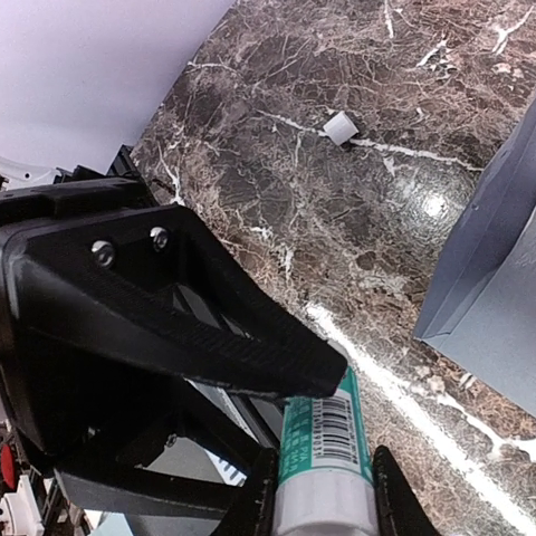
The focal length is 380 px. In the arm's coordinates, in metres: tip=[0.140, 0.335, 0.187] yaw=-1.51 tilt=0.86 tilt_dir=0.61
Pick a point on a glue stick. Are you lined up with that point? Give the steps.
Glue stick: pixel (325, 494)
Where the gripper would land, going straight down: (325, 463)
Gap right in the image: about 0.013 m
Gap up in the image: about 0.000 m
Image right, in the arm's axes = (cos(yaw), sin(yaw)) = (cos(-1.51), sin(-1.51)) = (0.061, -0.998)
Image up, in the arm's axes = (-sin(yaw), cos(yaw)) = (0.998, 0.061)
Move = gap right * image right + gap up * image up = 0.013 * (0.061, -0.998) + 0.000 * (0.998, 0.061) = (0.001, -0.013) m
New position = tip + move = (0.140, 0.335) + (0.001, -0.013) = (0.141, 0.322) m
Distance to move = sqrt(0.001^2 + (-0.013)^2) = 0.013 m
Lined up (within 0.02 m)? 0.013 < 0.02, so yes
